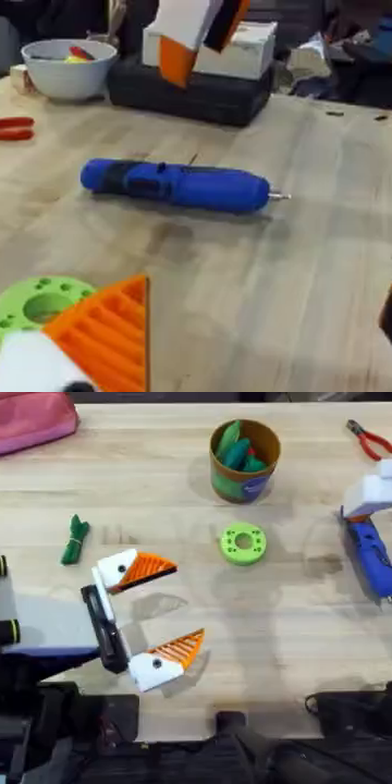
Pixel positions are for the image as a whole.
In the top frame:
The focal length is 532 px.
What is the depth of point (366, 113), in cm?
86.7
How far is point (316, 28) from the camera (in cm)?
183.6
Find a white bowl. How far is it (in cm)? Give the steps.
Position in the image: (67, 66)
Edge pixels: (26, 70), (107, 70)
Apparent size = 107 - 26 = 81 px
Actual size ≈ 12.4 cm
Depth = focal length * actual size / apparent size = 532 * 12.4 / 81 = 81.4 cm
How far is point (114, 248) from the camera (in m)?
0.519
